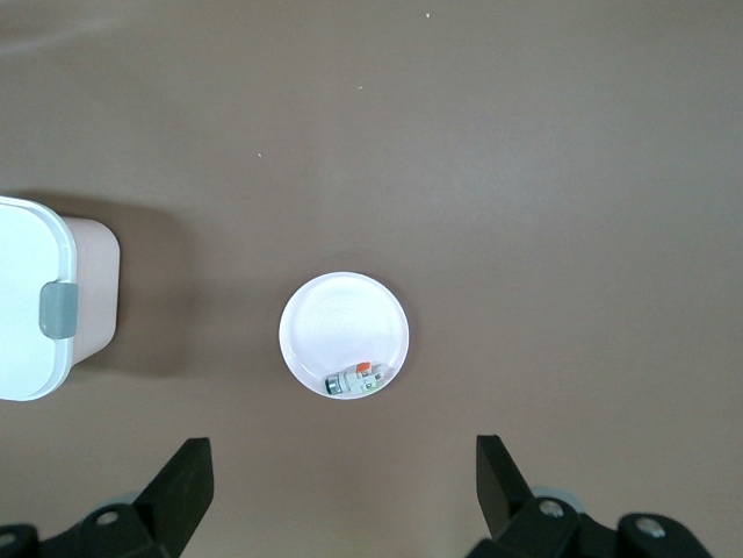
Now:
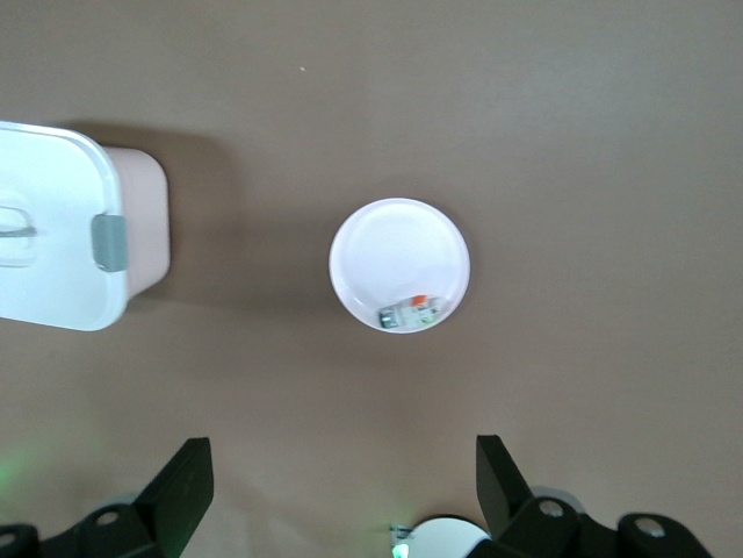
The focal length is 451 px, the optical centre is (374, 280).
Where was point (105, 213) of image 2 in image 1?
[57, 280]
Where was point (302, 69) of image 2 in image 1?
[259, 155]
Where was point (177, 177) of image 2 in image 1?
[130, 247]
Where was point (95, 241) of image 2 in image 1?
[44, 307]
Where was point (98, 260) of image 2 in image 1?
[44, 327]
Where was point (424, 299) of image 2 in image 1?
[368, 366]
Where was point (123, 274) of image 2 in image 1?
[69, 342]
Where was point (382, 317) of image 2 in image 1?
[328, 384]
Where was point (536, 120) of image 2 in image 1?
[465, 207]
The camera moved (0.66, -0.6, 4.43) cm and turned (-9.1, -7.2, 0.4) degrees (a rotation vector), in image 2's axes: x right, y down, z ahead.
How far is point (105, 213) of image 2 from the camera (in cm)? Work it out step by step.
In image 1: (57, 280)
Lens distortion: small
With the camera's turn undone = (57, 280) rotated by (9.1, 7.2, -0.4) degrees = (132, 212)
Parallax in x = 132 − 105 = 27 px
Pixels from centre = 132 − 374 = -242 px
Depth = (focal length × move right − pixels from centre × move ahead) ÷ parallax = (451 × 0.66 − (-242) × 4.43) ÷ 27 = (297.66 − (-1072.06)) ÷ 27 = 1369.72 ÷ 27 = 50.7 cm
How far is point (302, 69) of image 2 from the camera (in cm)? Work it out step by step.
In image 1: (259, 155)
Lens distortion: small
With the camera's turn undone = (259, 155) rotated by (9.1, 7.2, -0.4) degrees = (312, 78)
Parallax in x = 312 − 302 = 10 px
Pixels from centre = 312 − 374 = -62 px
Depth = (focal length × move right − pixels from centre × move ahead) ÷ parallax = (451 × 0.66 − (-62) × 4.43) ÷ 10 = (297.66 − (-274.66)) ÷ 10 = 572.32 ÷ 10 = 57.2 cm
